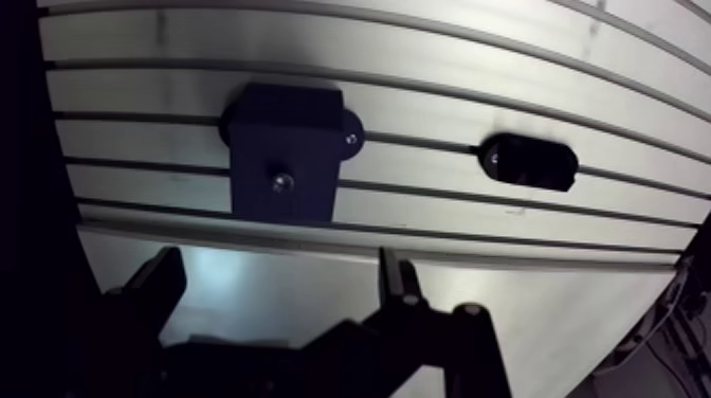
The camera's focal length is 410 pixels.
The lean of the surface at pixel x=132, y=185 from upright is 90°.
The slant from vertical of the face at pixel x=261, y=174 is 89°.
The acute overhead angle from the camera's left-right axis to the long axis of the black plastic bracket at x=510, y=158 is 4°.
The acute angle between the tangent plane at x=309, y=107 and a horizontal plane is 89°.
